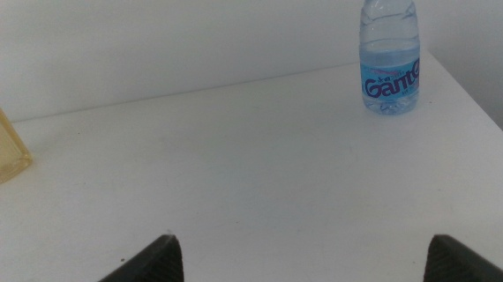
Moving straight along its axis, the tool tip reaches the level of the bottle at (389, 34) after 335 mm.
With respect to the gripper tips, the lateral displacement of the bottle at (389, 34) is 103 mm right.
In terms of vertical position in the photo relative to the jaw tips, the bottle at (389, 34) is further up.
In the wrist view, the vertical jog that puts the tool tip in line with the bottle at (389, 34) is 47 mm up.
